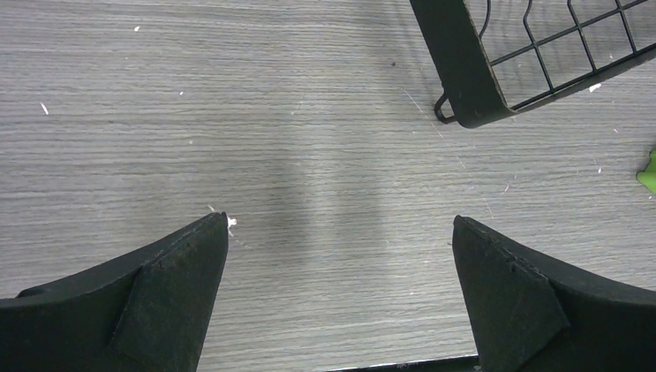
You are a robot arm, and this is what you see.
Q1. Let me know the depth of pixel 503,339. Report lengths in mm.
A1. It's 101mm away.

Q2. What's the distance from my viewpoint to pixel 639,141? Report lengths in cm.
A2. Depth: 27.8cm.

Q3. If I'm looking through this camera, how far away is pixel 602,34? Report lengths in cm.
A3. Its depth is about 27.3cm.

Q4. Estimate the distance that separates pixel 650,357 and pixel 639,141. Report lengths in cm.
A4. About 30.1cm.

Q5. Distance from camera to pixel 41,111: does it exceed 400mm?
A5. No

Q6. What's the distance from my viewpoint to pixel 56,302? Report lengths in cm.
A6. 6.8cm or so.

